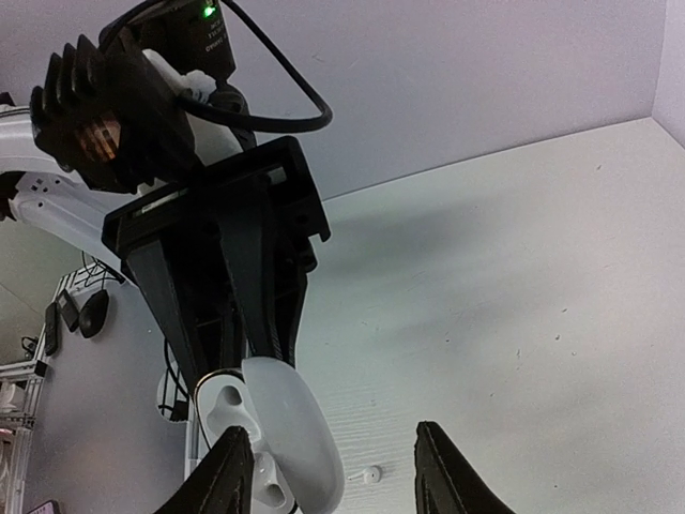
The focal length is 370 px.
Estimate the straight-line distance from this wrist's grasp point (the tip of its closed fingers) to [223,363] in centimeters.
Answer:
6.2

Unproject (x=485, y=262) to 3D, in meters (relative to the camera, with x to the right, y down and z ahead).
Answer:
(0.184, 0.006, 0.427)

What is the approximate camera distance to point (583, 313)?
343 mm

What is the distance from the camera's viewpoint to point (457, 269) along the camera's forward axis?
0.436 m

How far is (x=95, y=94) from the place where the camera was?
0.240ft

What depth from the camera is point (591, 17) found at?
13.99 inches

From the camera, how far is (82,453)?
43.0 centimetres

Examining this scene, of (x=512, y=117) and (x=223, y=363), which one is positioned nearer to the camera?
(x=223, y=363)

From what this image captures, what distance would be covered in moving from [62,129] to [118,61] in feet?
0.083

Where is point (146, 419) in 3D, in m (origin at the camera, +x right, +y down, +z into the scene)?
(-0.266, 0.227, 0.438)

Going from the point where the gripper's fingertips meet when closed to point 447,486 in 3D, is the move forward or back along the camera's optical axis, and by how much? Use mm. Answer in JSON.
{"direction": "back", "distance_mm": 30}

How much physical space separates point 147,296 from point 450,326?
0.339 meters

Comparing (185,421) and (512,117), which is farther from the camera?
(512,117)

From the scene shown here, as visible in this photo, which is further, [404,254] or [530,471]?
[404,254]

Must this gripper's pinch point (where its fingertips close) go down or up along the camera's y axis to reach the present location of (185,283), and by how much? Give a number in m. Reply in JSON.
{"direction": "up", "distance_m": 0.042}

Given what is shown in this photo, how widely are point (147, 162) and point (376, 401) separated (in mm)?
339

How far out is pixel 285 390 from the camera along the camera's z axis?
107 millimetres

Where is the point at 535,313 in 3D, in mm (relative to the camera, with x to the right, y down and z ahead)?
(223, 62, 366)

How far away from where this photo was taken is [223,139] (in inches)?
5.78

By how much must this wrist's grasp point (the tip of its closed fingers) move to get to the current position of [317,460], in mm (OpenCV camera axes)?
(-5, 8, 4)

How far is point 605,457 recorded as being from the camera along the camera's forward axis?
248 millimetres

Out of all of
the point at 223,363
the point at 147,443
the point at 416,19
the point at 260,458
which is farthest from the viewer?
the point at 147,443

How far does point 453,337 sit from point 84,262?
2.450 ft

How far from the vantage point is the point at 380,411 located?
362mm

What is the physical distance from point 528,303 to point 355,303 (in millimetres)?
208

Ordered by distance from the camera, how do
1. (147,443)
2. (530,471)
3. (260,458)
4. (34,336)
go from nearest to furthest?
(260,458) → (530,471) → (147,443) → (34,336)

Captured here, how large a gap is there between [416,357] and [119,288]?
571 mm
